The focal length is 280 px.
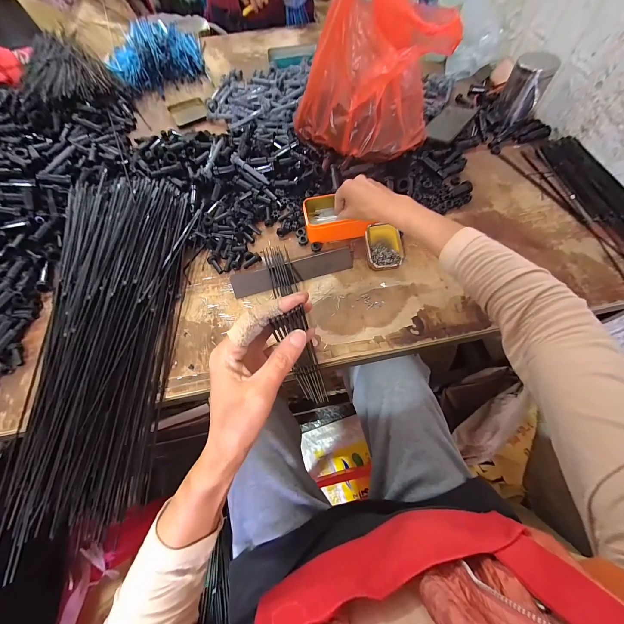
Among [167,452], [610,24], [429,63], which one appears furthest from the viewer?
[429,63]

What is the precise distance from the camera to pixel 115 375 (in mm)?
415

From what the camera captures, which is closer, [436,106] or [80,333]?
[80,333]

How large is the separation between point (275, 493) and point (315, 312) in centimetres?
29.4

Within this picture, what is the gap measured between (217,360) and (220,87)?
33.52 inches

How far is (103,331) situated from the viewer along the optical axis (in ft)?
1.411

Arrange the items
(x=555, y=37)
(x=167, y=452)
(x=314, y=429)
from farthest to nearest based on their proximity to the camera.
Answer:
1. (x=314, y=429)
2. (x=555, y=37)
3. (x=167, y=452)

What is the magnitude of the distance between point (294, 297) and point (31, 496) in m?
0.436

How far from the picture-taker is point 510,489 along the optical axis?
816 mm

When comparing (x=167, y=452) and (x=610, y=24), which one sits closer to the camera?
(x=167, y=452)

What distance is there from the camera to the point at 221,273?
0.520m

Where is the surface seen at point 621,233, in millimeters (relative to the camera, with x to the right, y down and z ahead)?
(526, -133, 474)

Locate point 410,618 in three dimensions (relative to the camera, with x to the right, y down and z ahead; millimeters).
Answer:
(74, 229, 209)

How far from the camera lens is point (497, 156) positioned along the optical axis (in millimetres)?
595

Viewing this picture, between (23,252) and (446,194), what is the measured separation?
0.817 metres

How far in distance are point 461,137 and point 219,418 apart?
0.725 m

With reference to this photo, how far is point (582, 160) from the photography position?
0.545 meters

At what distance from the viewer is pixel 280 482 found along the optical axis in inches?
17.52

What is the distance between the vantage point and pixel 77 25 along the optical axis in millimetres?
1448

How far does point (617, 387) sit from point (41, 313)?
2.560ft

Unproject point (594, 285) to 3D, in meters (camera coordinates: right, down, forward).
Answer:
(0.462, -0.044, 0.457)

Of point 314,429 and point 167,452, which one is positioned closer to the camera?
point 167,452

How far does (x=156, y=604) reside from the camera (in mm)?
249
